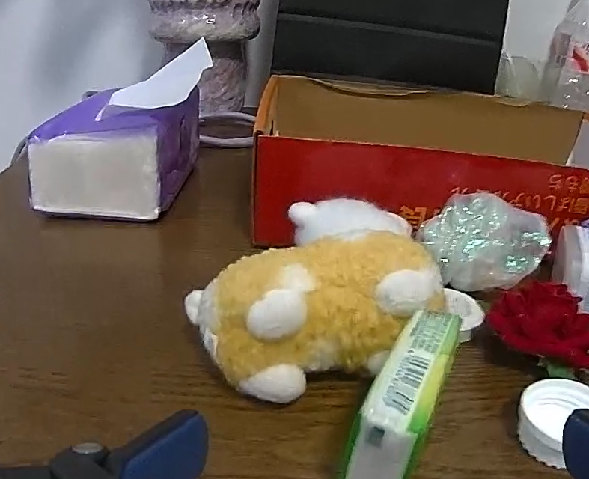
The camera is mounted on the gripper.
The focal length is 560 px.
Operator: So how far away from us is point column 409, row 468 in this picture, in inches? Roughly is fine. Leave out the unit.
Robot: 6
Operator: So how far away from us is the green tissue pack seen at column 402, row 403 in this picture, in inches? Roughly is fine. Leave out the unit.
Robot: 6
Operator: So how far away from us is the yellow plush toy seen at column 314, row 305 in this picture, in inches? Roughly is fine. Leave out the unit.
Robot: 8
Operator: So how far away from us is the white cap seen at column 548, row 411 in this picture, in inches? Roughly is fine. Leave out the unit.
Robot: 8
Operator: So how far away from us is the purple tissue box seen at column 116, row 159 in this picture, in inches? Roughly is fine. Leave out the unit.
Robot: 14
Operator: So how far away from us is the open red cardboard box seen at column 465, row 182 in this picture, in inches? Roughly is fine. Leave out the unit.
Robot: 13
